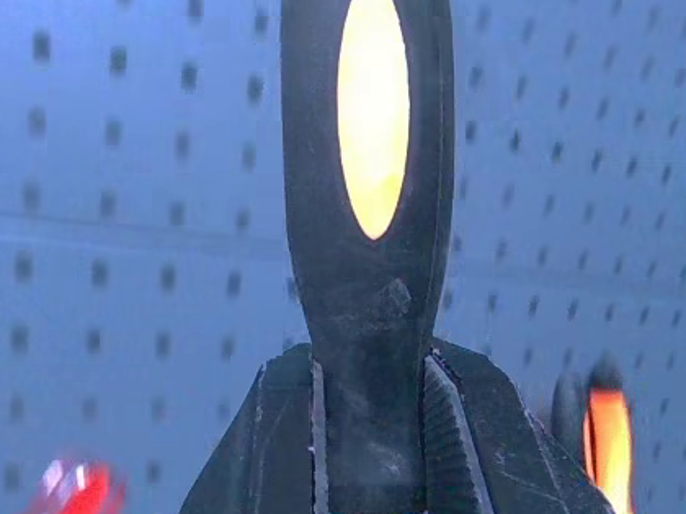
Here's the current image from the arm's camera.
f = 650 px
* **the point at [330, 350] depth (from camera):** 0.090 m
* **far object the point at [632, 341] vs the point at [231, 154]:** the point at [632, 341]
* **the point at [567, 10] camera range:** 0.324 m
* **d(the point at [632, 341], the point at [472, 436]):** 0.329 m
* **distance from camera to the point at [7, 146]:** 0.228 m
* **the point at [472, 436] vs the point at [224, 48] farther:** the point at [224, 48]
